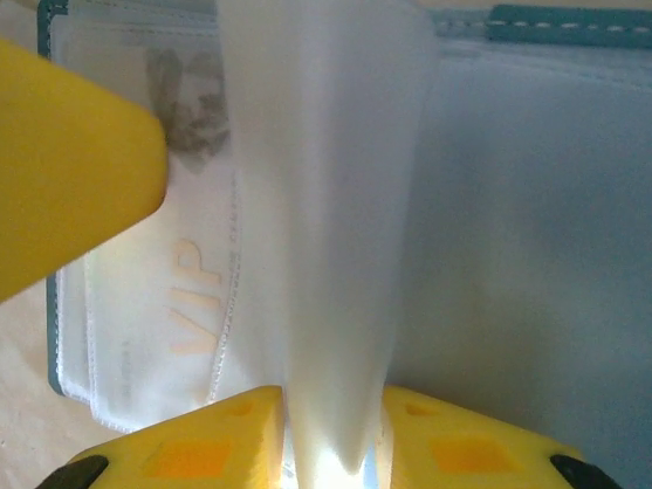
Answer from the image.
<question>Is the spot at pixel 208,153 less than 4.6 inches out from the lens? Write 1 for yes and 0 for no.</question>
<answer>1</answer>
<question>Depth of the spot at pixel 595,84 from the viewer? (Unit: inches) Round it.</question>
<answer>3</answer>
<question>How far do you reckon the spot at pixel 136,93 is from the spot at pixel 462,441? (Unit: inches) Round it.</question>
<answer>3</answer>
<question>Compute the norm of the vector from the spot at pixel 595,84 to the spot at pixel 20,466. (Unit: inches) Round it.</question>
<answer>8</answer>
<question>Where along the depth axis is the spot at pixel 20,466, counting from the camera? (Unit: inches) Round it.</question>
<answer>6</answer>
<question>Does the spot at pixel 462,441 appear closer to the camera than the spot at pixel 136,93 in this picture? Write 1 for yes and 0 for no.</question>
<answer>1</answer>
